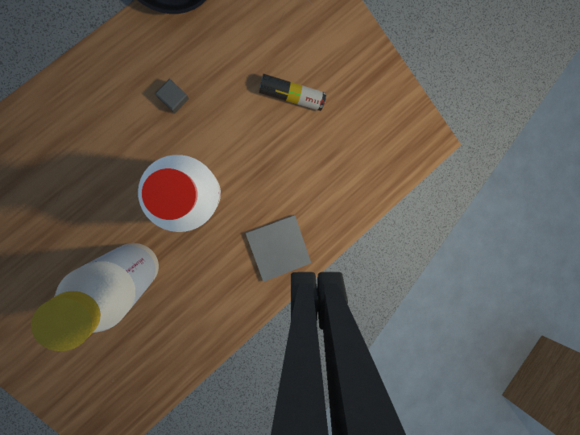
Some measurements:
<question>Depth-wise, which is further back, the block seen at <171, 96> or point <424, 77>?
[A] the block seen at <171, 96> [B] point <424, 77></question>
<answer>B</answer>
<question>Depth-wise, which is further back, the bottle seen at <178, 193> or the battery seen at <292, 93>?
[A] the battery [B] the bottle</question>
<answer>A</answer>
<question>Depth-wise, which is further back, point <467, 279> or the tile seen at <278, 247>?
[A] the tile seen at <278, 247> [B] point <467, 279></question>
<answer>B</answer>
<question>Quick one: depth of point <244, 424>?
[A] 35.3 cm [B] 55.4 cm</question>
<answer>A</answer>
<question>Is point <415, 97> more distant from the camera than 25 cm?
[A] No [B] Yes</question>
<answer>B</answer>
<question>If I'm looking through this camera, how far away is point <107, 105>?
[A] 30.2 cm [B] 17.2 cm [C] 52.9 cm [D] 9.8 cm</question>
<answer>A</answer>
